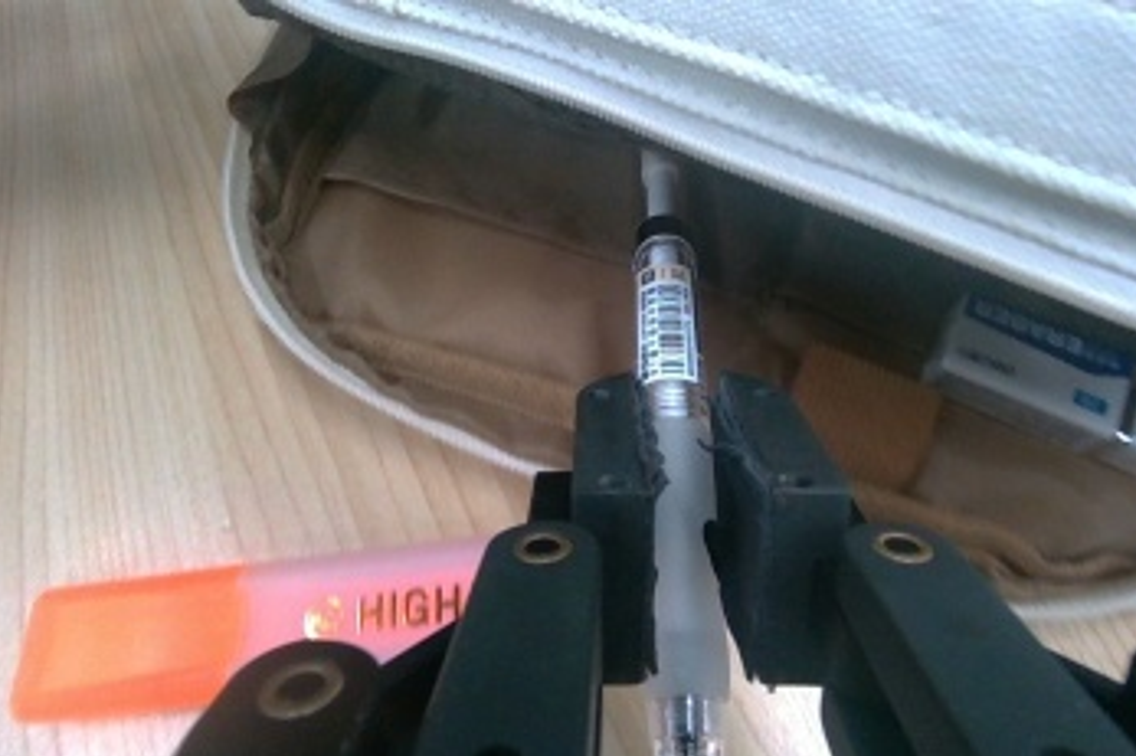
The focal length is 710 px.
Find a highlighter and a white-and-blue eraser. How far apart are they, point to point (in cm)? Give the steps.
Highlighter: pixel (230, 633), depth ≈ 12.4 cm
White-and-blue eraser: pixel (1049, 384), depth ≈ 12.7 cm
Difference in the image plane ≈ 15.2 cm
Depth difference = 12.7 - 12.4 = 0.3 cm
Total distance = √(difference in the image plane² + depth difference²) = √(15.2² + 0.3²) = 15.2 cm
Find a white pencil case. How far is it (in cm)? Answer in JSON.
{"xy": [941, 112], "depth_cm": 8.2}
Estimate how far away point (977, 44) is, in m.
0.082
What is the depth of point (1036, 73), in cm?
8.0
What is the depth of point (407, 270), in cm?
16.2
